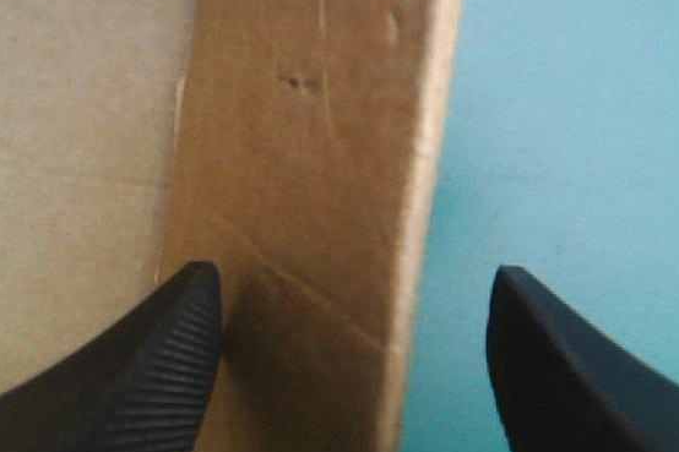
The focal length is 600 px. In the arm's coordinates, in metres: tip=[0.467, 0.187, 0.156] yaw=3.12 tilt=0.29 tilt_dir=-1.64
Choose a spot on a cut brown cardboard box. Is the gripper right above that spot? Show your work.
Cut brown cardboard box: at (299, 185)
Spot straight below the gripper: (355, 307)
Error right in the image ≈ -0.012 m
Error up in the image ≈ 0.027 m
Image right, in the arm's axes = (cos(yaw), sin(yaw)) = (cos(3.12), sin(3.12)) = (-1.000, 0.022)
Image up, in the arm's axes = (-sin(yaw), cos(yaw)) = (-0.022, -1.000)
Move = error right × image right + error up × image up = -0.012 × (-1.000, 0.022) + 0.027 × (-0.022, -1.000) = (0.011, -0.027) m
New position = tip + move = (0.467, 0.187) + (0.011, -0.027) = (0.478, 0.160) m
Length of the move = √(0.011² + (-0.027)²) = 0.029 m
Lined up (within 0.02 m)? 0.029 ≥ 0.02, so no
